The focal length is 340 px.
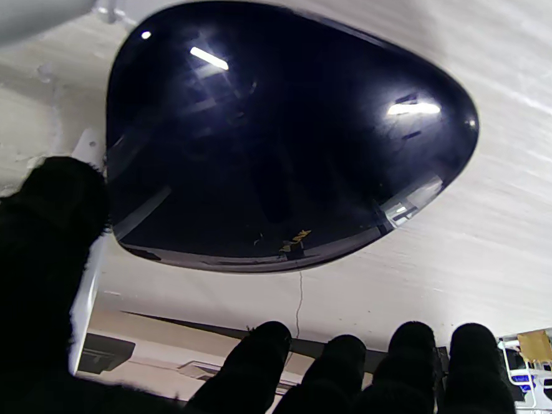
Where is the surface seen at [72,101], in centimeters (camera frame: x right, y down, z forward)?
(-8.5, -4.4, 14.4)

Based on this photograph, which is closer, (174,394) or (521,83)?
(521,83)

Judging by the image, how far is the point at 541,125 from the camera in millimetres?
133

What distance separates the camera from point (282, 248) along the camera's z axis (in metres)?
0.194

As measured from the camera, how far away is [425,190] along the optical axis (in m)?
0.155

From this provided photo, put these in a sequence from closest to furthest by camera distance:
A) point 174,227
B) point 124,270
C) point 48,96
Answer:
point 48,96, point 174,227, point 124,270

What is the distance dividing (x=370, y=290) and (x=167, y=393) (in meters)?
0.372

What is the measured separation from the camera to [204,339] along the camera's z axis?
0.555 metres

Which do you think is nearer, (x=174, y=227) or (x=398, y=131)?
(x=398, y=131)

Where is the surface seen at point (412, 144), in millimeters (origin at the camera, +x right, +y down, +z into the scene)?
(53, -24, 131)

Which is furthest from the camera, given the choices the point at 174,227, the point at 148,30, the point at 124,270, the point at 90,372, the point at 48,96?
the point at 90,372

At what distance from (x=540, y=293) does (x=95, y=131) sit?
358 mm

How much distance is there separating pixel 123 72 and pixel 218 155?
0.044 meters

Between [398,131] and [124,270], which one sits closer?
[398,131]

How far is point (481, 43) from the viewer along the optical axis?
0.352 feet

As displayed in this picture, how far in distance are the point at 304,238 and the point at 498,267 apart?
169mm

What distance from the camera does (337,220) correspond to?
172 millimetres

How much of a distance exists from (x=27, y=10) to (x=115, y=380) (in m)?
0.520

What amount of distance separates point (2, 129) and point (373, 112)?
0.172 metres

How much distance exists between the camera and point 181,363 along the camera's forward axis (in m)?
0.531

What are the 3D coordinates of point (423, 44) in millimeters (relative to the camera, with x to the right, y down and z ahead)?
(48, -53, 109)

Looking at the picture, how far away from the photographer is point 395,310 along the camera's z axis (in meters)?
0.371

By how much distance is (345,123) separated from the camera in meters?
0.124
